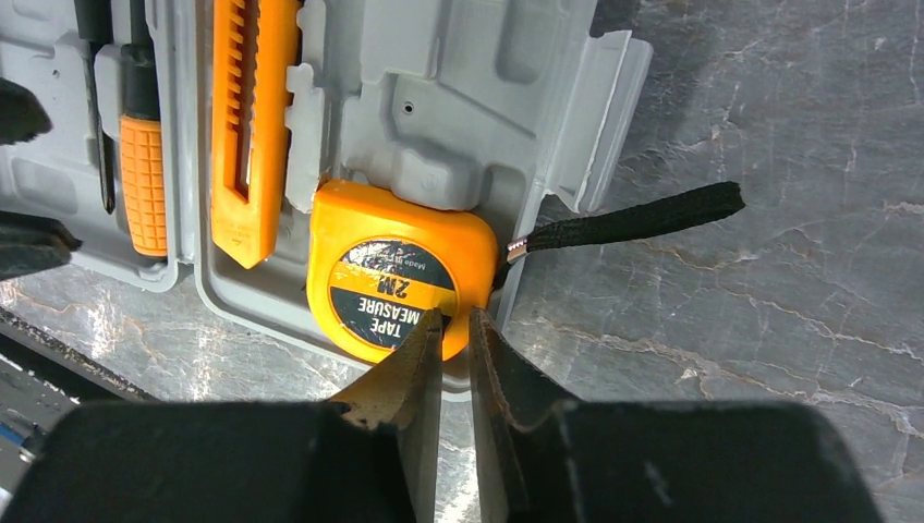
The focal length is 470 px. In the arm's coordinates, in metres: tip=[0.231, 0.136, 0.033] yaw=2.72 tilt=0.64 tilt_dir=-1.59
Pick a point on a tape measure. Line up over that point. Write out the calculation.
Tape measure: at (402, 260)
Where the gripper would land: (457, 315)
Offset right in the picture ≈ -0.017 m
Offset up in the picture ≈ 0.018 m
Picture right, in the arm's axes = (cos(yaw), sin(yaw)) = (cos(2.72), sin(2.72)) = (-0.912, 0.409)
Picture up, in the arm's axes = (-sin(yaw), cos(yaw)) = (-0.409, -0.912)
Move = offset right × picture right + offset up × picture up = -0.017 × (-0.912, 0.409) + 0.018 × (-0.409, -0.912) = (0.008, -0.023) m
Goal = tip + move = (0.231, 0.136) + (0.008, -0.023) = (0.239, 0.113) m
Distance to move = √(0.008² + (-0.023)²) = 0.024 m
Lined up before the move (within 0.02 m)? 0.024 ≥ 0.02, so no
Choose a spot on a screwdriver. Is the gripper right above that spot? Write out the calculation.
Screwdriver: at (140, 136)
Where the gripper would land: (457, 315)
Offset right in the picture ≈ -0.119 m
Offset up in the picture ≈ 0.054 m
Picture right, in the arm's axes = (cos(yaw), sin(yaw)) = (cos(2.72), sin(2.72)) = (-0.912, 0.409)
Picture up, in the arm's axes = (-sin(yaw), cos(yaw)) = (-0.409, -0.912)
Move = offset right × picture right + offset up × picture up = -0.119 × (-0.912, 0.409) + 0.054 × (-0.409, -0.912) = (0.086, -0.098) m
Goal = tip + move = (0.231, 0.136) + (0.086, -0.098) = (0.317, 0.038) m
Distance to move = √(0.086² + (-0.098)²) = 0.130 m
Lined up (within 0.02 m)? 0.130 ≥ 0.02, so no
